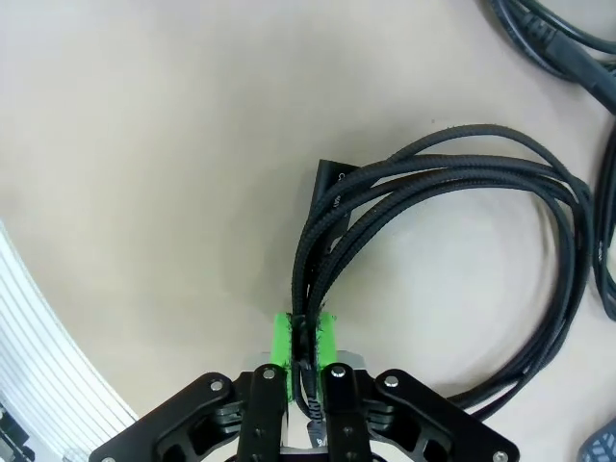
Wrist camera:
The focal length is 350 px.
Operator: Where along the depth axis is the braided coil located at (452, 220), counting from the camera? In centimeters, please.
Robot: 15.5
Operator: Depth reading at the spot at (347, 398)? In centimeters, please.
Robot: 9.0
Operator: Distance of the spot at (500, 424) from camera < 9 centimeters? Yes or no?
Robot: No
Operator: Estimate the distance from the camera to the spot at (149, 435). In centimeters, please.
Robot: 7.4
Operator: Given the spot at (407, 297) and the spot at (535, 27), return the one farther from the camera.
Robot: spot at (407, 297)
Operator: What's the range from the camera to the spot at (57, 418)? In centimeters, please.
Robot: 42.9
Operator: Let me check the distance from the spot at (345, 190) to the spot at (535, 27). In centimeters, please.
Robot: 11.5
